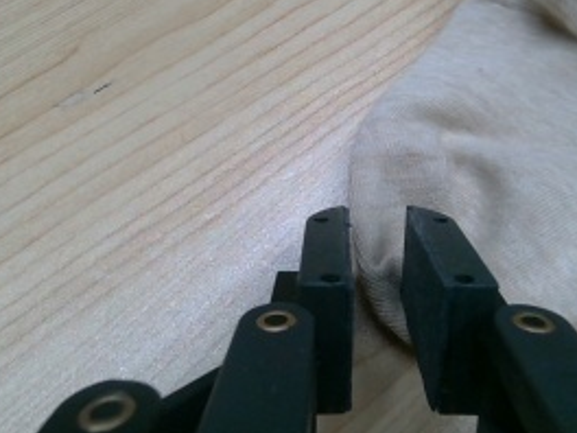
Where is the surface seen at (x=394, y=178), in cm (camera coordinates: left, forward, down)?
(-2.4, 10.7, -0.9)

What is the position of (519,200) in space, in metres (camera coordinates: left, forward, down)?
(-0.050, 0.099, -0.004)

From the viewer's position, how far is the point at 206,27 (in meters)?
0.16

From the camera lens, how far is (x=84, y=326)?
11.6 centimetres

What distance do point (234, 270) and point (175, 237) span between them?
19mm

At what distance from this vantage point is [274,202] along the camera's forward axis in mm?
127

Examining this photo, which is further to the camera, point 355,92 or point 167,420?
point 355,92

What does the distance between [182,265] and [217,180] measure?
2.6 cm

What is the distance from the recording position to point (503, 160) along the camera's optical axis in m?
0.11

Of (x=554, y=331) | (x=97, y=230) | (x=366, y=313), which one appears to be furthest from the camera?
(x=97, y=230)

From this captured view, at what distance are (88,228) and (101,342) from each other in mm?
31

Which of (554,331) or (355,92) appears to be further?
(355,92)

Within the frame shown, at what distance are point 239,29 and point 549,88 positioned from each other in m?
0.10

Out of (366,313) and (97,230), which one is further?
(97,230)

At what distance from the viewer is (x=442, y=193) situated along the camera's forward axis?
0.10 meters

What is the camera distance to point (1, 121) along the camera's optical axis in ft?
0.49

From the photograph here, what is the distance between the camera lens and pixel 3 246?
12.9 centimetres

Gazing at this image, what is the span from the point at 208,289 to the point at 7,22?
126 mm

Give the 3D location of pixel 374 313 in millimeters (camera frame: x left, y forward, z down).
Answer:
(-18, 94, 20)

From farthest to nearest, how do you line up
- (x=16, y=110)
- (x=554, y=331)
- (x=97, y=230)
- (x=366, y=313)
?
(x=16, y=110)
(x=97, y=230)
(x=366, y=313)
(x=554, y=331)

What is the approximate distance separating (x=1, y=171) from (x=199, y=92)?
60mm

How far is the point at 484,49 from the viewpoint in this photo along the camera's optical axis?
135 mm

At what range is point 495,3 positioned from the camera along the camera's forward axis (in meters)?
0.15
